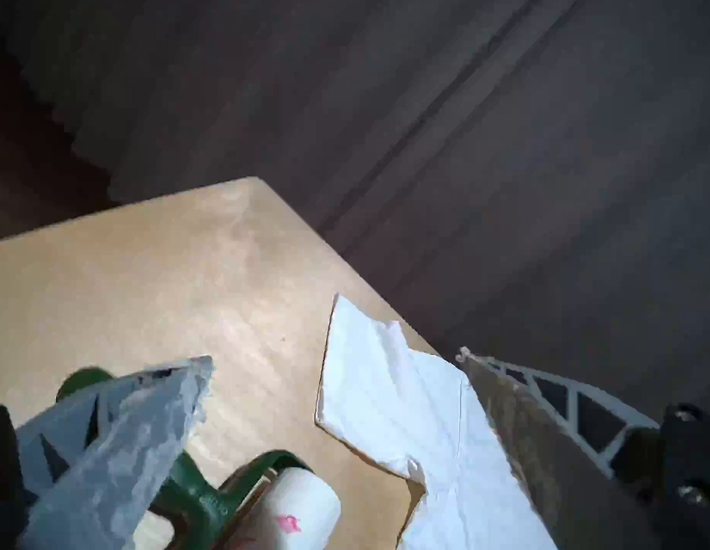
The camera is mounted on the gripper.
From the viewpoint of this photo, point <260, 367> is 28 cm away.
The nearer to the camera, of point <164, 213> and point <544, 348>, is point <164, 213>.
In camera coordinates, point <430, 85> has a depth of 88 cm.
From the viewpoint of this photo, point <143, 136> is 113 cm away.
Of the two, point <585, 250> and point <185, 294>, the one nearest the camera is point <185, 294>.
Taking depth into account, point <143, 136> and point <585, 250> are 135 cm apart.
